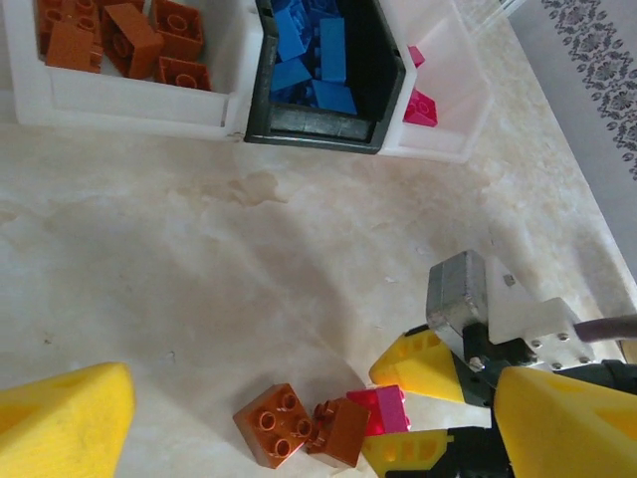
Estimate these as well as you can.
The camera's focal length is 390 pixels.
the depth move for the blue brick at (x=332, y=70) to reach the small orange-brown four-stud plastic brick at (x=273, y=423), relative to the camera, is closer
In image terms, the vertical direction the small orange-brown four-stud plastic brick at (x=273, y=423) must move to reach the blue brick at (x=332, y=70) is up.
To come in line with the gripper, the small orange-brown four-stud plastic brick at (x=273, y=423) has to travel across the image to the right.
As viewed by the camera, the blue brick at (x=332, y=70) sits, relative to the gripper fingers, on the right.
